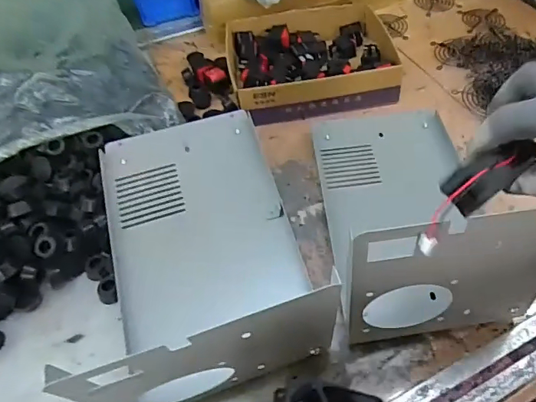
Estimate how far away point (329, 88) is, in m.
0.610
